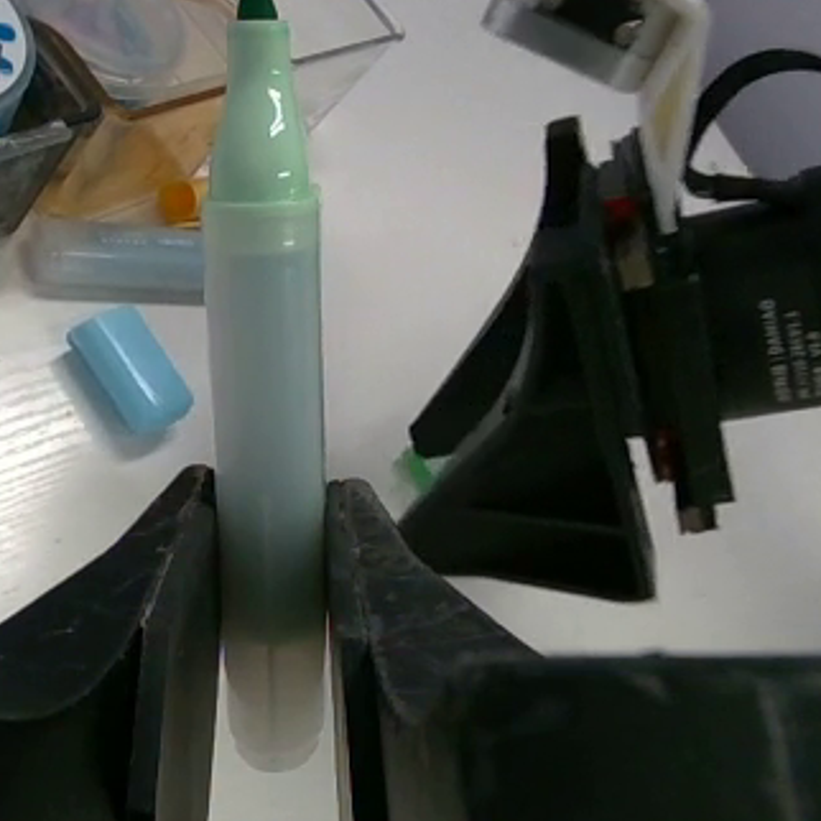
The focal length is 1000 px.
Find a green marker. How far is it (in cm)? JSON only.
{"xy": [261, 217], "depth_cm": 11.0}
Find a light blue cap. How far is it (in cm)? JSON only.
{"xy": [118, 345], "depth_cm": 31.1}
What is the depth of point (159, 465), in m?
0.317
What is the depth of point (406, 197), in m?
0.460
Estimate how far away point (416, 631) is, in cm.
8.6
